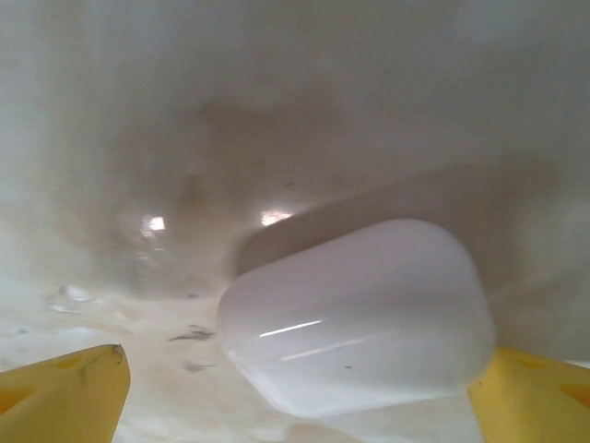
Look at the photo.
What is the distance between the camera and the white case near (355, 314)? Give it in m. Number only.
0.078

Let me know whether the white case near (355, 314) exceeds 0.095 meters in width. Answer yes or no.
no

